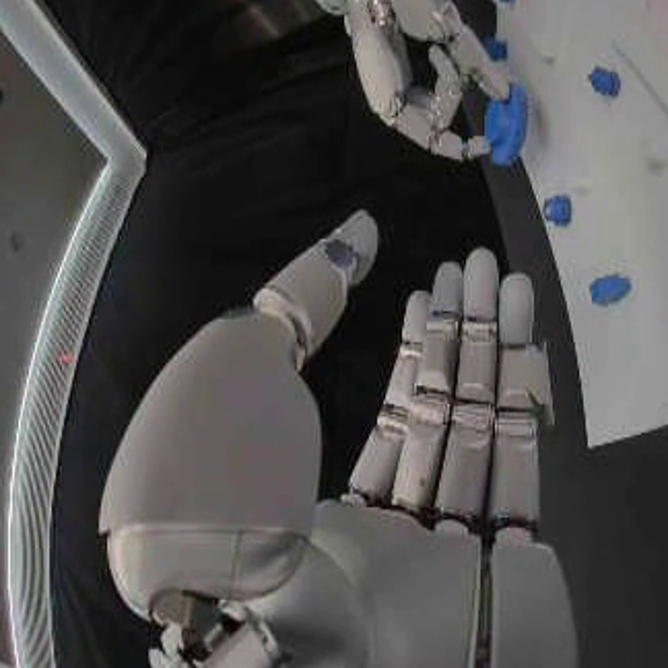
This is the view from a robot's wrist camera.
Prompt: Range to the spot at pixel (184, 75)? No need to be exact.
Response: 1.09 m.

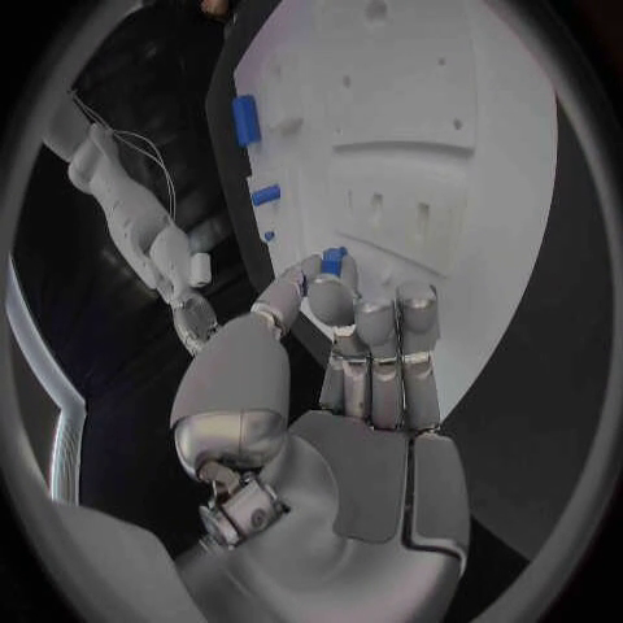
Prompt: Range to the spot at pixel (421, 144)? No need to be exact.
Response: 0.08 m.

